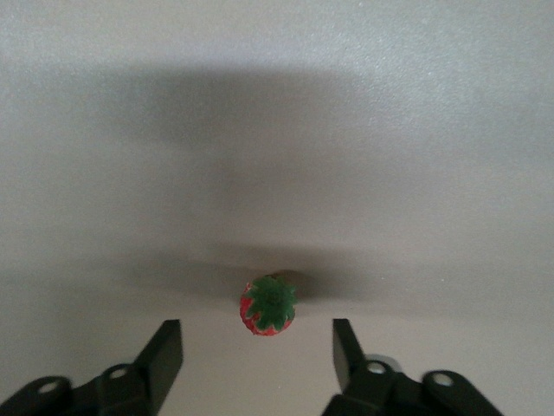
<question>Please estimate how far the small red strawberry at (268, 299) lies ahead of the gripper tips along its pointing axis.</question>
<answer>Estimated 14mm.</answer>
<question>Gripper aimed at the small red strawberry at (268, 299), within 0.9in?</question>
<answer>yes</answer>
